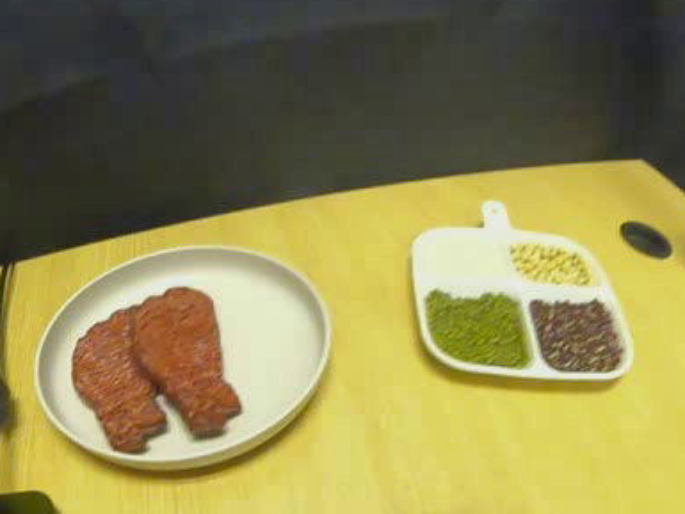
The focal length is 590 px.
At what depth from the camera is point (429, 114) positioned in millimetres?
566

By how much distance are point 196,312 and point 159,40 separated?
0.27m

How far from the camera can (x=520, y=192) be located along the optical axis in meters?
0.58

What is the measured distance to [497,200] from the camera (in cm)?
56.6

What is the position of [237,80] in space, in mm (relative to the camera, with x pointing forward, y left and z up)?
(494, 77, 179)

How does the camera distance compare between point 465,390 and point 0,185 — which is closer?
point 465,390

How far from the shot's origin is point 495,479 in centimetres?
30.9

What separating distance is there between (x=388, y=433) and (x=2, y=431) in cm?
26.5

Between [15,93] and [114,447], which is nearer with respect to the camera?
[114,447]

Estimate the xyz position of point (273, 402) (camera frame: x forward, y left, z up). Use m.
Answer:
(0.349, 0.042, -0.103)

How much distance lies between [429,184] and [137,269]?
319 mm

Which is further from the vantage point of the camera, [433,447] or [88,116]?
[88,116]

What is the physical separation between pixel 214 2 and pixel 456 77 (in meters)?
0.24

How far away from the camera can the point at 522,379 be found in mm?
373

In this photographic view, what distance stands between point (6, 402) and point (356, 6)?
48.3 centimetres

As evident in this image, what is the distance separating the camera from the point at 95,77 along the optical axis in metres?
0.45

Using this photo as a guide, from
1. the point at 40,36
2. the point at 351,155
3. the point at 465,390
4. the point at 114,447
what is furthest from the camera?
the point at 351,155

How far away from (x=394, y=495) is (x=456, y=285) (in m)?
0.19

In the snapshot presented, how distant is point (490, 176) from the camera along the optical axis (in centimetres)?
60.7

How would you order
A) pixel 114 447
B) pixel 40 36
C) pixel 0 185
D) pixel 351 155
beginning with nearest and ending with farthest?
pixel 114 447, pixel 40 36, pixel 0 185, pixel 351 155

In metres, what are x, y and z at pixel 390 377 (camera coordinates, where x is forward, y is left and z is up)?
(0.375, -0.034, -0.086)

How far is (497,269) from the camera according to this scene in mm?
449

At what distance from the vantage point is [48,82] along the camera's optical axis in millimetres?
433
